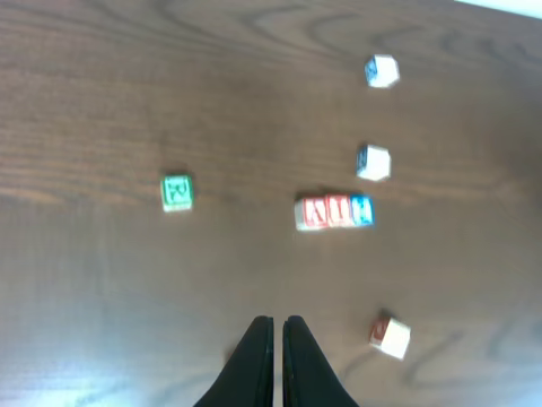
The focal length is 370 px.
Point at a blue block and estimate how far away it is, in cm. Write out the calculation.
Position in the image: (361, 205)
Edge pixels: (361, 196), (363, 225)
Apparent size = sqrt((363 - 361)^2 + (225 - 196)^2) = 29 px
Physical size ≈ 3.6 cm
Distance = focal length * physical size / apparent size = 370 * 3.6 / 29 = 45.9 cm
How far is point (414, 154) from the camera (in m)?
0.527
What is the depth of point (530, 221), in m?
0.567
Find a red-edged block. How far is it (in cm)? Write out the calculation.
Position in the image: (337, 201)
Edge pixels: (338, 196), (341, 226)
Apparent size = sqrt((341 - 338)^2 + (226 - 196)^2) = 30 px
Physical size ≈ 3.6 cm
Distance = focal length * physical size / apparent size = 370 * 3.6 / 30 = 44.4 cm
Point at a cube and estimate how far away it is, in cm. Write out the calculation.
Position in the image: (176, 184)
Edge pixels: (177, 175), (177, 210)
Apparent size = 210 - 175 = 35 px
Physical size ≈ 3.7 cm
Distance = focal length * physical size / apparent size = 370 * 3.7 / 35 = 39.1 cm
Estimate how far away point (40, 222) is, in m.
0.366
